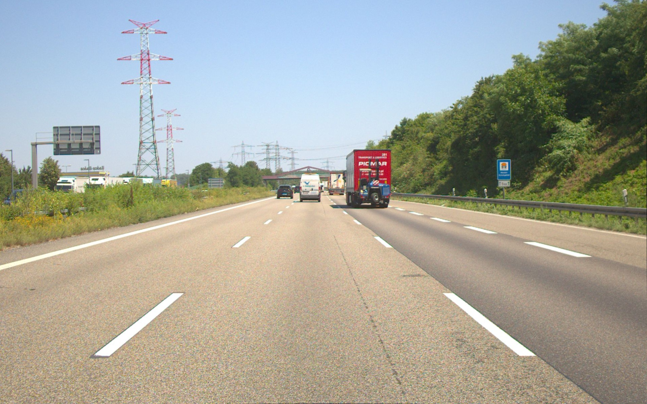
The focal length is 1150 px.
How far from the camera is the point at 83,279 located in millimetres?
18315

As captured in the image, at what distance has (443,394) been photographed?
8424 millimetres

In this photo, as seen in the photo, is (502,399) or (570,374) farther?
(570,374)

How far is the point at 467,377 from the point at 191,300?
21.2 ft

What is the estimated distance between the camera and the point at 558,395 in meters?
8.34

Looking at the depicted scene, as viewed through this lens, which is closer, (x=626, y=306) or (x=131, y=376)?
(x=131, y=376)

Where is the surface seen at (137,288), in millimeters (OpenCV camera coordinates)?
(-2680, 1308, 16864)

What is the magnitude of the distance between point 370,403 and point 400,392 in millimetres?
533

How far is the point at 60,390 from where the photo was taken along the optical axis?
336 inches

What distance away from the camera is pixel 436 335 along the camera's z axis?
1161 centimetres

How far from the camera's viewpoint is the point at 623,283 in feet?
57.0

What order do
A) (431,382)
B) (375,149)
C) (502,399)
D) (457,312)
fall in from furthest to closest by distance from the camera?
(375,149)
(457,312)
(431,382)
(502,399)

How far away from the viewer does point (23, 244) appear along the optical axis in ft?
91.2

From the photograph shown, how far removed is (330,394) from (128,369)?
80.1 inches

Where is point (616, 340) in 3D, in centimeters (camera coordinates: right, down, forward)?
(289, 139, 1130)

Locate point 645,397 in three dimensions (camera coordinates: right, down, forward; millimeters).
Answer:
(2314, 1415, 8249)

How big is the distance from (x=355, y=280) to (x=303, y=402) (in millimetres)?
10241

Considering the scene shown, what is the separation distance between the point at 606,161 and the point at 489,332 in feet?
188

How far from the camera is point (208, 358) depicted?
10061 mm

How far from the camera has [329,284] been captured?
17.6m

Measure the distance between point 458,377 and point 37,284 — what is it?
32.9 feet

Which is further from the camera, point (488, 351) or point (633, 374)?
point (488, 351)

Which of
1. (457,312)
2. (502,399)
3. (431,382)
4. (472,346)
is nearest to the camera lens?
(502,399)
